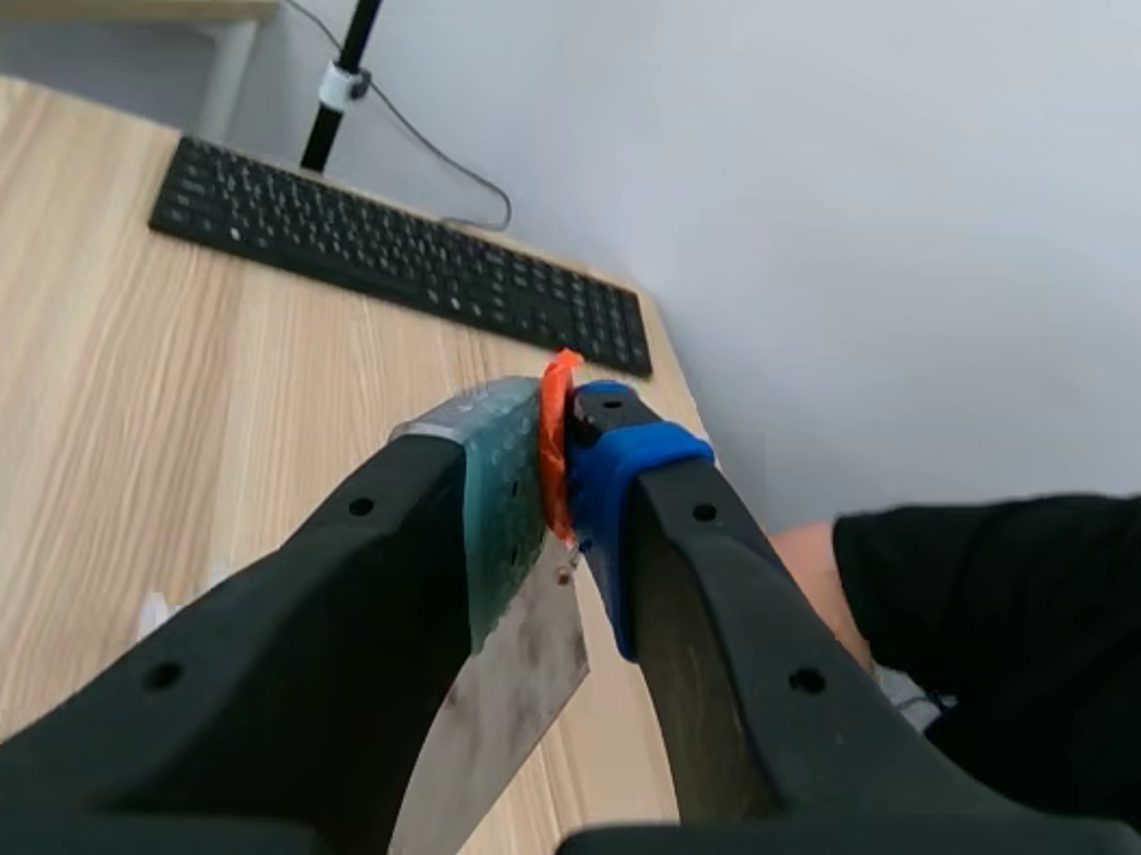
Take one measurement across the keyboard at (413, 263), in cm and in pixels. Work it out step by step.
True span ≈ 41.0 cm
Edge pixels: (163, 180), (644, 340)
Apparent span = √((644 − 163)² + (340 − 180)²) = 507 px
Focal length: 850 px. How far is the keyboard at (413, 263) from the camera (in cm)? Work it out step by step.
Distance = focal length × true span / apparent span = 850 × 41.0 / 507 = 68.7 cm
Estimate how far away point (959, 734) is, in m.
0.542
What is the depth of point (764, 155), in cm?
79.5
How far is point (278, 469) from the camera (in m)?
0.502
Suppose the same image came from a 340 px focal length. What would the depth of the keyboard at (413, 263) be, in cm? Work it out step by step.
Distance = focal length × true span / apparent span = 340 × 41.0 / 507 = 27.5 cm
